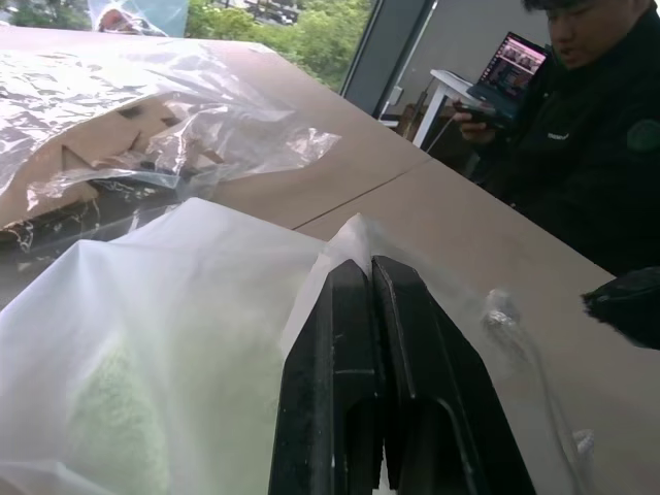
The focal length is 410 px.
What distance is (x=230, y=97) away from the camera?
0.401m

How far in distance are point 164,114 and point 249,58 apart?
1.232 feet

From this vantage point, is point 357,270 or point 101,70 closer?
point 357,270

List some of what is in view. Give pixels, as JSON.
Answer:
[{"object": "seated person", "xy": [589, 133]}]

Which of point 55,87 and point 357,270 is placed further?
point 55,87

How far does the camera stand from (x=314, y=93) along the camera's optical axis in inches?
25.35

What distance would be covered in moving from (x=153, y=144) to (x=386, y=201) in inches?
9.62

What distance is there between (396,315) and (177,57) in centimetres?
43.8

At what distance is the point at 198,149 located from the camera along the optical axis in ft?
1.077

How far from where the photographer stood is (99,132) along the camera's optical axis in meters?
0.279

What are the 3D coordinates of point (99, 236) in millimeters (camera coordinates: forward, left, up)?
(245, 139, 8)

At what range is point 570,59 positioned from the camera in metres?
0.838

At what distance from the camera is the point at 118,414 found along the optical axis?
16.4 cm

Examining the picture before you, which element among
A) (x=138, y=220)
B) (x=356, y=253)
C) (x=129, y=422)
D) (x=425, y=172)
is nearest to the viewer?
(x=356, y=253)

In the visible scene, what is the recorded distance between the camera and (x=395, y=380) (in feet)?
0.203

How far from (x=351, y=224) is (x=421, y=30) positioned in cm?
98.6

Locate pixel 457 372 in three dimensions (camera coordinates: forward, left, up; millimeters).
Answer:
(62, -20, -19)

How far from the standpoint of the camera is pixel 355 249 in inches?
3.92
